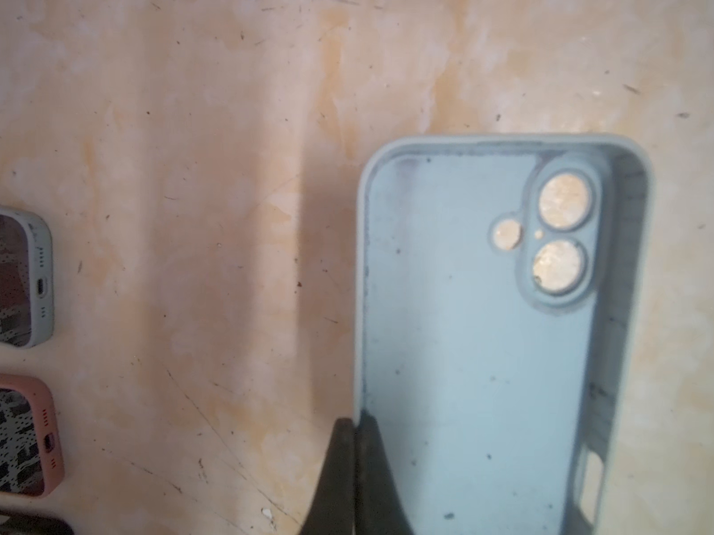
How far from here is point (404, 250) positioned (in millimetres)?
94

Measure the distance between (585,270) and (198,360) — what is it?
18.2 centimetres

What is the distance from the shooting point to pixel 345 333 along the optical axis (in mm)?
152

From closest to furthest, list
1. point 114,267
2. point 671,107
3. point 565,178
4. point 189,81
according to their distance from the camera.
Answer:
point 565,178
point 671,107
point 189,81
point 114,267

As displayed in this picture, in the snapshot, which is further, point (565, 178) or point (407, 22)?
point (407, 22)

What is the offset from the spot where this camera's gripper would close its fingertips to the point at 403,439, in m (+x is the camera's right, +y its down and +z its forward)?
(0.017, 0.004, 0.007)

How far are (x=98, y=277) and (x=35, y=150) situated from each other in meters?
0.07

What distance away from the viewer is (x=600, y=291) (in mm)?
96

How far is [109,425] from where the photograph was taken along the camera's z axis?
18.4 cm

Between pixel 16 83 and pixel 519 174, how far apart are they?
0.24 m

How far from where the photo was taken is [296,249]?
0.15 m

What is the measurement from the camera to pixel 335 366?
15.6 centimetres

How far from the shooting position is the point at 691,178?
4.74 inches

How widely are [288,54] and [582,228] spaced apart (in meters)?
0.13

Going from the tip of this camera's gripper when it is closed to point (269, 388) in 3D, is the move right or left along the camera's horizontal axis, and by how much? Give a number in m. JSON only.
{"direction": "left", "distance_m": 0.046}

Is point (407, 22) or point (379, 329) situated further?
point (407, 22)

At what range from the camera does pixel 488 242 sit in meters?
0.09

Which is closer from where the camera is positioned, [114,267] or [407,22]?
[407,22]

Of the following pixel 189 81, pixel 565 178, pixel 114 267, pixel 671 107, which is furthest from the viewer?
pixel 114 267

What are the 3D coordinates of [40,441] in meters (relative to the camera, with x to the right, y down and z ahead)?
(-0.192, 0.098, 0.182)

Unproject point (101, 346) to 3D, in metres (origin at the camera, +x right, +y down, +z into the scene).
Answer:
(-0.149, 0.043, 0.174)

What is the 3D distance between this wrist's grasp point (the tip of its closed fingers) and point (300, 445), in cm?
8.9

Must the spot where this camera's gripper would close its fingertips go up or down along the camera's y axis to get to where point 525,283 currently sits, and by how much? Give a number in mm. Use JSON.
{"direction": "up", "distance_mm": 45}

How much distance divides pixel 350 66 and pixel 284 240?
79mm

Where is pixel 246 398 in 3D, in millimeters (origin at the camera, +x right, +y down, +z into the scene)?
(-61, 68, 167)

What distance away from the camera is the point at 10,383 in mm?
179

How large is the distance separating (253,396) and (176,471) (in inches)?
2.91
